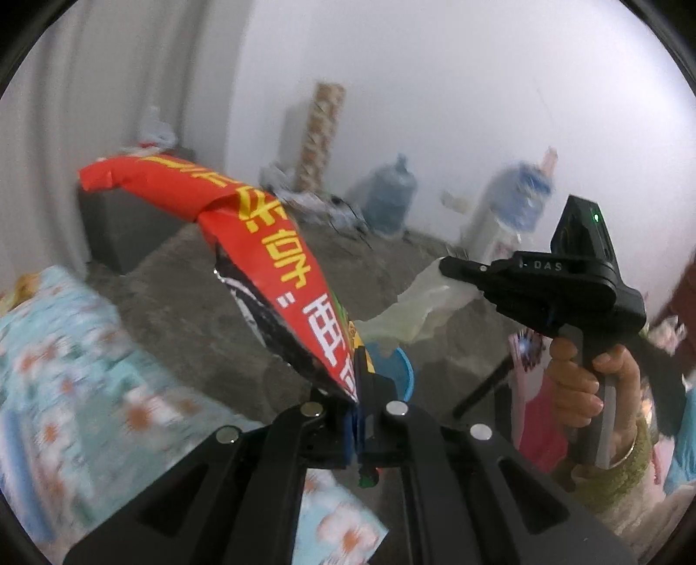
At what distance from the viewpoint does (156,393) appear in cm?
18.6

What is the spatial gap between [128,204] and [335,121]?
3.526 ft

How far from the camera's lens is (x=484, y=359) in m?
0.944

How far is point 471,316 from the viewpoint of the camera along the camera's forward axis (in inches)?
44.32

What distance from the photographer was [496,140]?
1.127m

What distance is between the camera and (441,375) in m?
0.844

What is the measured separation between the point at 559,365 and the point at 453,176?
57.51 inches

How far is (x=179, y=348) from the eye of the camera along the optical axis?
684 mm

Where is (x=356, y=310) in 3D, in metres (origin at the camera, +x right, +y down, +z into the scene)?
(0.037, 0.062, 0.978)

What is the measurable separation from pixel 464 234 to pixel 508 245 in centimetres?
33.4

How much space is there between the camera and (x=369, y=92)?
1147 millimetres

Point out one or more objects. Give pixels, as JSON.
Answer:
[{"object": "red wrapper", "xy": [270, 270]}, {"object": "flowered cloth", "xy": [65, 370]}]

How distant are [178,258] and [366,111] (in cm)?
119.6

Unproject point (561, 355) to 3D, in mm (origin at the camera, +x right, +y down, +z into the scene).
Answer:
(137, 40, 127)

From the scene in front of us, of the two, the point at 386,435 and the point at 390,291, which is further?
the point at 390,291

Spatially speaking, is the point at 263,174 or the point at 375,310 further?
the point at 263,174

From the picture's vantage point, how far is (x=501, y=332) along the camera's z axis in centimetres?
109.0
